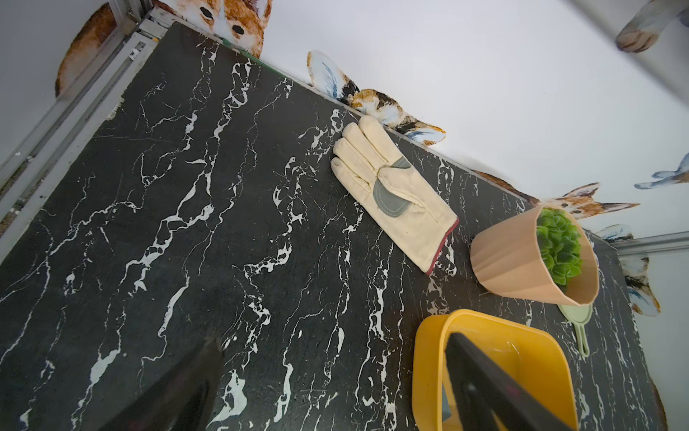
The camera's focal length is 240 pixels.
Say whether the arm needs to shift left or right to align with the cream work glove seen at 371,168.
Should be right.
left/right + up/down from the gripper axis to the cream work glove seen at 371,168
The gripper should go 0.057 meters to the right and 0.032 meters down.
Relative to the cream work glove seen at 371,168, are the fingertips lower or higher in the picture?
In the picture, the fingertips appear lower than the cream work glove seen at 371,168.
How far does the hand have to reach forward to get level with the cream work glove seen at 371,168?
0.319 meters ahead.
